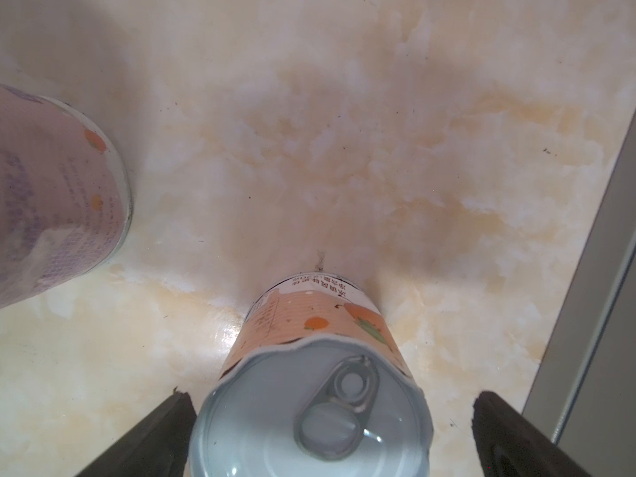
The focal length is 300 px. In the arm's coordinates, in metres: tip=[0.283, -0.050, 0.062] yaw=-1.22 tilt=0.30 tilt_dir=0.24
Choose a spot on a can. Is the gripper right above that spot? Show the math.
Can: at (312, 437)
Spot straight below the gripper: (327, 414)
Gap right in the image ≈ -0.005 m
Gap up in the image ≈ -0.005 m
Image right, in the arm's axes = (cos(yaw), sin(yaw)) = (cos(-1.22), sin(-1.22)) = (0.344, -0.939)
Image up, in the arm's axes = (-sin(yaw), cos(yaw)) = (0.939, 0.344)
Move = gap right · image right + gap up · image up = -0.005 · (0.344, -0.939) + (-0.005) · (0.939, 0.344) = (-0.006, 0.003) m
New position = tip + move = (0.283, -0.050) + (-0.006, 0.003) = (0.277, -0.047) m
Distance to move = √((-0.006)² + 0.003²) = 0.007 m
Lined up (within 0.02 m)? 0.007 < 0.02, so yes
